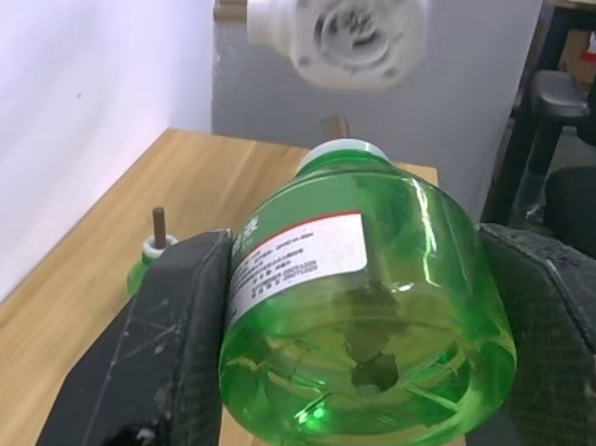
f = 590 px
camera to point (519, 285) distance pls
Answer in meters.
0.08 meters, roughly.
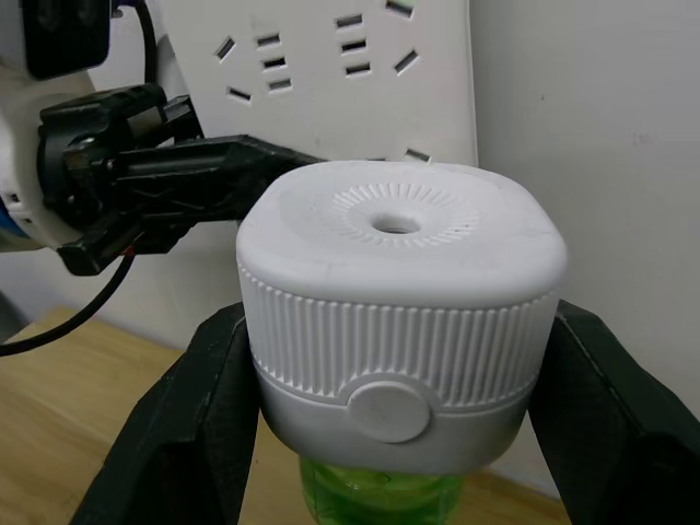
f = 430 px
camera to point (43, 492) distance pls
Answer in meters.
0.35 meters, roughly.
